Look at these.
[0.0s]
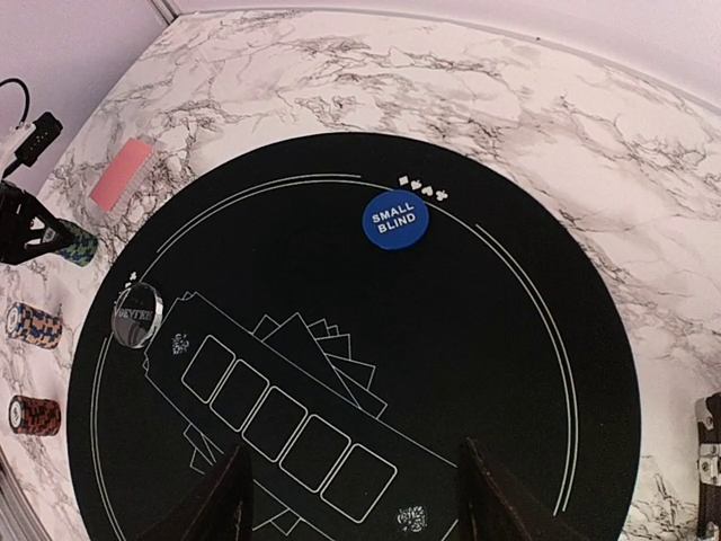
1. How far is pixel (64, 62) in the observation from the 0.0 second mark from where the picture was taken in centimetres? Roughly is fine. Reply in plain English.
Pixel (64, 62) in the observation from the 0.0 second mark appears at a camera distance of 46 cm.
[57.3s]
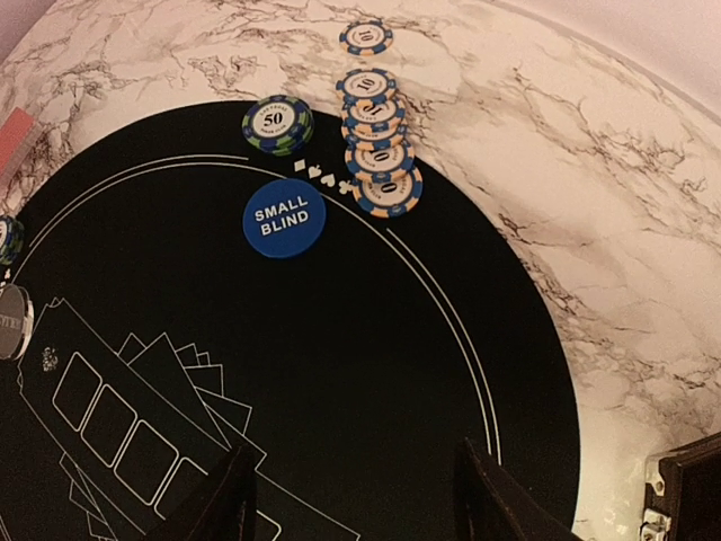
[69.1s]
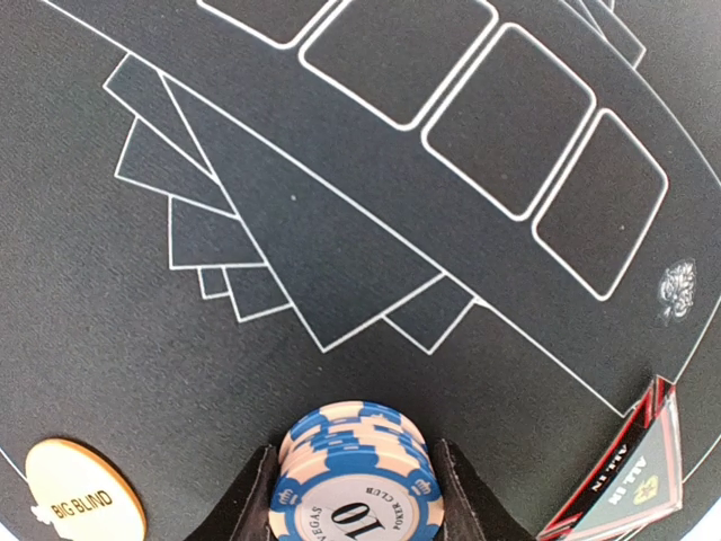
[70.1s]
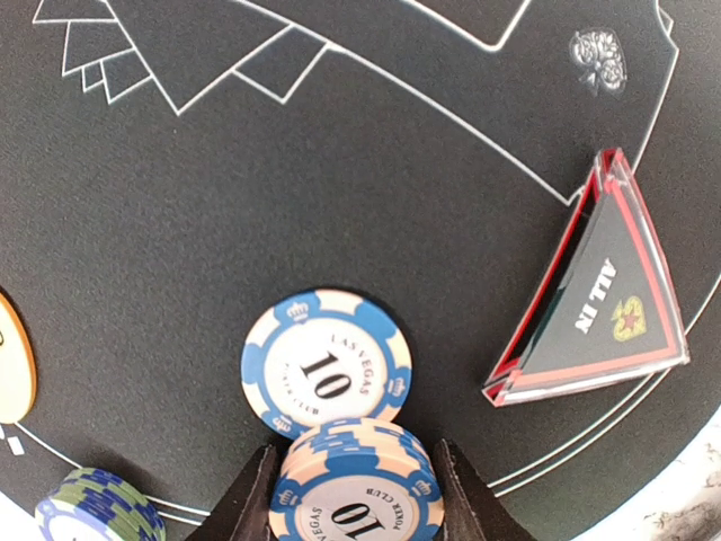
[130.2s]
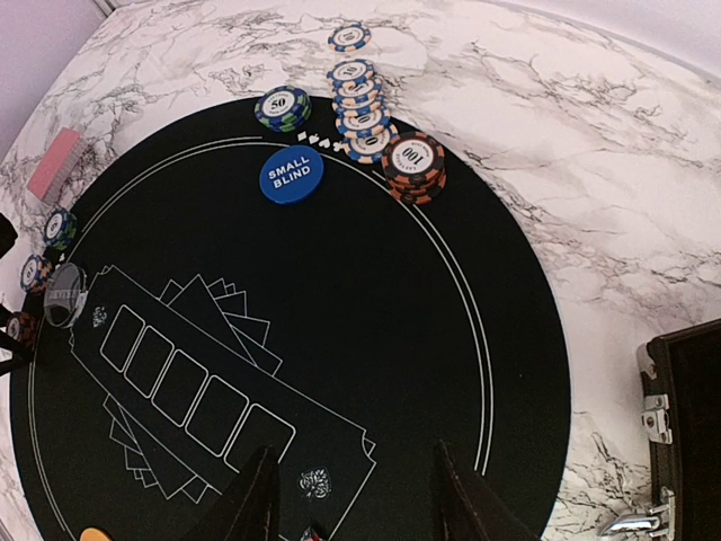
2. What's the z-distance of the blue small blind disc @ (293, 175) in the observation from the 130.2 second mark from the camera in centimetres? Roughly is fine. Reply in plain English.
The estimated depth of the blue small blind disc @ (293, 175) in the observation from the 130.2 second mark from the camera is 27 cm.
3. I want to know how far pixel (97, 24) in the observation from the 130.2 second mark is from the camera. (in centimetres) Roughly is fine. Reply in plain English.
The camera is separated from pixel (97, 24) in the observation from the 130.2 second mark by 54 cm.
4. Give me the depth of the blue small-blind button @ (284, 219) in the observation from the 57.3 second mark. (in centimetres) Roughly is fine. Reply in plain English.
The camera depth at the blue small-blind button @ (284, 219) in the observation from the 57.3 second mark is 22 cm.
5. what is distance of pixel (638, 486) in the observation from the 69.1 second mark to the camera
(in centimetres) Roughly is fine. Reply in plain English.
Judging by eye, pixel (638, 486) in the observation from the 69.1 second mark is 9 cm from the camera.
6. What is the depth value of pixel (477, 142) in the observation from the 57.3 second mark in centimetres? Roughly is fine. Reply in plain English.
The distance between the camera and pixel (477, 142) in the observation from the 57.3 second mark comes out to 22 cm.
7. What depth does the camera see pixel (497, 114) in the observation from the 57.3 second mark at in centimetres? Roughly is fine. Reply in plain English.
The range from the camera to pixel (497, 114) in the observation from the 57.3 second mark is 23 cm.
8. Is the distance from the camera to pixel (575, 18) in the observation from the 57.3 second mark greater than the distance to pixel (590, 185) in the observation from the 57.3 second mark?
yep
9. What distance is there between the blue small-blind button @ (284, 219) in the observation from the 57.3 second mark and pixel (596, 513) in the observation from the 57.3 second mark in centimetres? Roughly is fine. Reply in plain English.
A straight line from the blue small-blind button @ (284, 219) in the observation from the 57.3 second mark to pixel (596, 513) in the observation from the 57.3 second mark would be 25 cm long.
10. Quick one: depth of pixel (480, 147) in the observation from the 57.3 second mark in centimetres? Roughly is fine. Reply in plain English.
Pixel (480, 147) in the observation from the 57.3 second mark is at a depth of 22 cm.
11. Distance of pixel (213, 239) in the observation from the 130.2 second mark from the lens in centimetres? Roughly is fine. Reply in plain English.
Pixel (213, 239) in the observation from the 130.2 second mark sits 27 cm from the camera.
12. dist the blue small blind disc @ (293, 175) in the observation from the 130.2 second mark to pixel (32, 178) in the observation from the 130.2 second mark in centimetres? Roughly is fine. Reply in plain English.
The distance separating the blue small blind disc @ (293, 175) in the observation from the 130.2 second mark and pixel (32, 178) in the observation from the 130.2 second mark is roughly 36 cm.
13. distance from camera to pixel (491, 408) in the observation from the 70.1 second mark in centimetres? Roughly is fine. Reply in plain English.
The distance between the camera and pixel (491, 408) in the observation from the 70.1 second mark comes out to 9 cm.
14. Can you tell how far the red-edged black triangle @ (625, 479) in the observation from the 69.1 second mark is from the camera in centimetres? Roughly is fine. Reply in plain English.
From where the picture was taken, the red-edged black triangle @ (625, 479) in the observation from the 69.1 second mark is about 9 cm away.
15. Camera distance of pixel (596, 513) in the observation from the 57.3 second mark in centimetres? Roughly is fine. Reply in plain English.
Judging by eye, pixel (596, 513) in the observation from the 57.3 second mark is 16 cm from the camera.
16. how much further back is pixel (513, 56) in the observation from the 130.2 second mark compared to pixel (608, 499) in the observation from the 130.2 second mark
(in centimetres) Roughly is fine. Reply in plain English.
Pixel (513, 56) in the observation from the 130.2 second mark is farther from the camera than pixel (608, 499) in the observation from the 130.2 second mark by 11 cm.
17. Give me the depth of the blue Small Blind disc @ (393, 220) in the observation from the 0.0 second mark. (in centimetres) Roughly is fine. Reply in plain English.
The estimated depth of the blue Small Blind disc @ (393, 220) in the observation from the 0.0 second mark from the camera is 28 cm.
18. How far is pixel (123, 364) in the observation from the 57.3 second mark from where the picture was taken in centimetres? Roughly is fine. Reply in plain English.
The camera is separated from pixel (123, 364) in the observation from the 57.3 second mark by 21 cm.
